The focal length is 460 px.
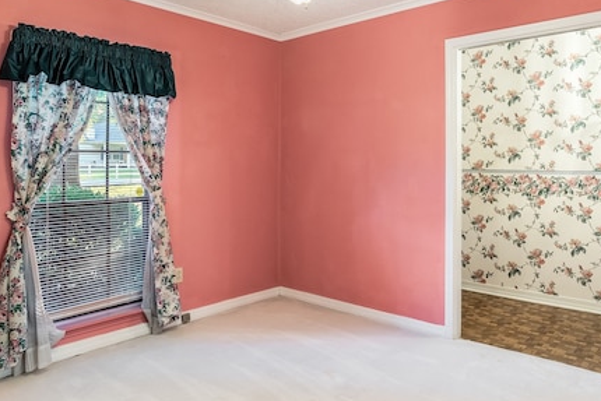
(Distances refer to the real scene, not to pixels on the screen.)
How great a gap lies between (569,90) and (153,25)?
351cm

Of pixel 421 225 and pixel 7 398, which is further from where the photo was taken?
pixel 421 225

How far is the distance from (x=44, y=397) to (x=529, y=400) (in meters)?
2.58

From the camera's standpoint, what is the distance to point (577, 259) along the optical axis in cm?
400

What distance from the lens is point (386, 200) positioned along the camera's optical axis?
3648mm

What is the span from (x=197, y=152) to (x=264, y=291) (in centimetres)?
145

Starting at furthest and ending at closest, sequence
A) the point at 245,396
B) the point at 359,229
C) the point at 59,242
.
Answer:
the point at 359,229, the point at 59,242, the point at 245,396

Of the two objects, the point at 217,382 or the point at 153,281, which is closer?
the point at 217,382

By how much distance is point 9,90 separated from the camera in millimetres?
2752

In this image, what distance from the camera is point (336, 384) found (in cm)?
269

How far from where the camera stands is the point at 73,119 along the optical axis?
9.67 ft

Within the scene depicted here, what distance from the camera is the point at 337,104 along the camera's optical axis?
12.8 ft

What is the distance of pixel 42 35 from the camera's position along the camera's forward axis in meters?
2.77

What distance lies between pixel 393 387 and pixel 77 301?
6.92ft

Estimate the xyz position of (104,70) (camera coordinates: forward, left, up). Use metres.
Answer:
(3.06, 1.30, 0.87)

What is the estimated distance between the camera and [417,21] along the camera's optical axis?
3.33 metres

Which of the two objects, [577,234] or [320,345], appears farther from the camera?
[577,234]

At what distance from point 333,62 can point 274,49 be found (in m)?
0.68

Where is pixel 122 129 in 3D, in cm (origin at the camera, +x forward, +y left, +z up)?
(325, 124, 50)

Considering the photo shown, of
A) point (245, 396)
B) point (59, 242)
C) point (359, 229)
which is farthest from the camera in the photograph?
point (359, 229)

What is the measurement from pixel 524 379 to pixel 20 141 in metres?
3.24

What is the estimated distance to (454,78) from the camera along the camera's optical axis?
10.4 ft

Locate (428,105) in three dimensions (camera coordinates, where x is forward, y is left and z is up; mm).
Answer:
(3331, -947, 704)
